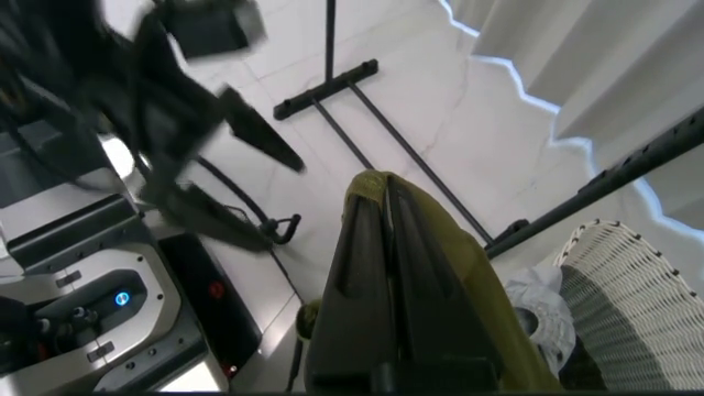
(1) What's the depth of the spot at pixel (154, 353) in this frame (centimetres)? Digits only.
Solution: 42.1
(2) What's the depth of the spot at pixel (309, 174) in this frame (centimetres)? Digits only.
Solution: 107.0
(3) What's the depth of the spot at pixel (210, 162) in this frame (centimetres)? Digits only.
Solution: 106.7
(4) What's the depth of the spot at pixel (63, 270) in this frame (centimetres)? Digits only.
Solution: 44.3
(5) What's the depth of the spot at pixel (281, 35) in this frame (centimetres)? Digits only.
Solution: 130.5
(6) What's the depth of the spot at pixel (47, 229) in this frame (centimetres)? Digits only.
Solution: 45.3
